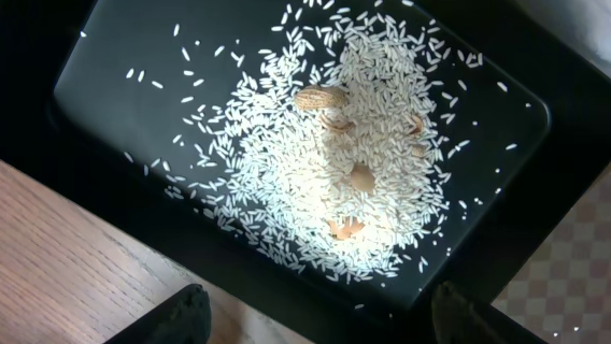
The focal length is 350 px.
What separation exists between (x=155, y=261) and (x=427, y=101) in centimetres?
19.3

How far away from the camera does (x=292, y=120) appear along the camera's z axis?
0.198 m

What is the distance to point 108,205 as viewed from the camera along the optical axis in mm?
179

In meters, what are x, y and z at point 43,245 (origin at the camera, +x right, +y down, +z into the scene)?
(-0.165, 0.047, 0.224)

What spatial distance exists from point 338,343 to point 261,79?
0.498 feet

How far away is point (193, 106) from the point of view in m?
0.200

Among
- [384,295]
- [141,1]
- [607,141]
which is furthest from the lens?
[384,295]

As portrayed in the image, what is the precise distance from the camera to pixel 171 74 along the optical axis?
7.77 inches

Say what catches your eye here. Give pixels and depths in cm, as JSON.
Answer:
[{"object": "black tray", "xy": [574, 102], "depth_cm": 17.5}]

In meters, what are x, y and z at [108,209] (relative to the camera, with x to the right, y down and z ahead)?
(-0.099, 0.019, 0.177)

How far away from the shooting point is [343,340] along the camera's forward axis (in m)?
0.194

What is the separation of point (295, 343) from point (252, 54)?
0.185 metres

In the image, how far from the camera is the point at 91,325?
9.20 inches

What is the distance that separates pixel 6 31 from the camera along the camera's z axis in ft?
0.541

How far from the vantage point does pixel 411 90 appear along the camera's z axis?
19.3cm

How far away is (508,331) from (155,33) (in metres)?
0.206

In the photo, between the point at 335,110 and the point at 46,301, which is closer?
the point at 335,110

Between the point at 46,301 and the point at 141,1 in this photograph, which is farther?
the point at 46,301
